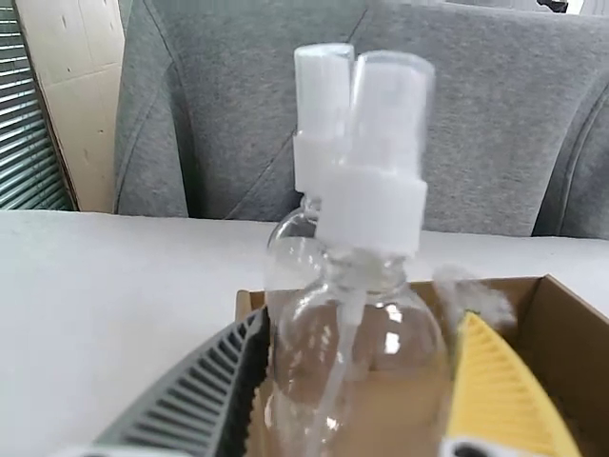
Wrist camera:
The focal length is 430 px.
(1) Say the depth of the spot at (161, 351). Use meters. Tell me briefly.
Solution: I'd estimate 0.220 meters.
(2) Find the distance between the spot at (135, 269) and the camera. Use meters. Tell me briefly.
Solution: 0.283 meters from the camera.
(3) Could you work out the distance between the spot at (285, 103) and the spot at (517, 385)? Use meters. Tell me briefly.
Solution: Straight line: 0.280 meters.
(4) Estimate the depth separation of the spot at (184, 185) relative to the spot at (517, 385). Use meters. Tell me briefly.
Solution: The spot at (184, 185) is 0.300 meters farther back.
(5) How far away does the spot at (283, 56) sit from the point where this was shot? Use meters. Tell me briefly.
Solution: It's roughly 0.317 meters from the lens.
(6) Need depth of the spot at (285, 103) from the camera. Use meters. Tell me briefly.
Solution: It's 0.332 meters away.
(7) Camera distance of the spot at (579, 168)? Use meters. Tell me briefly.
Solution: Close to 0.380 meters.
